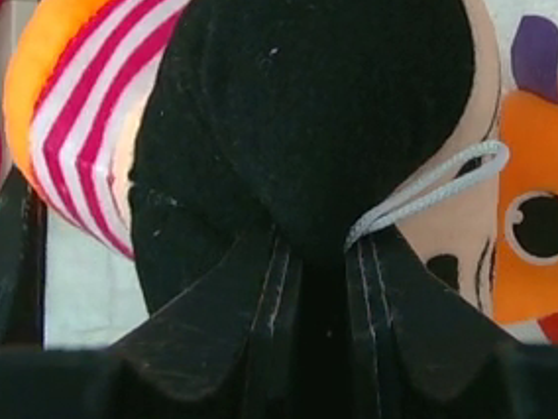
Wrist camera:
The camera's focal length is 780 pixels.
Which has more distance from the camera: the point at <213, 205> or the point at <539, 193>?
the point at <539, 193>
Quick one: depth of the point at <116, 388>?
40 mm
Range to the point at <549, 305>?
251 mm
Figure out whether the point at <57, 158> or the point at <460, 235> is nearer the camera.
the point at <460, 235>
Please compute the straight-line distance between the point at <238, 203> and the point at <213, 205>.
6 mm
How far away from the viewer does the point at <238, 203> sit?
129 mm
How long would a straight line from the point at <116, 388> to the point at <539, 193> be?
229 mm
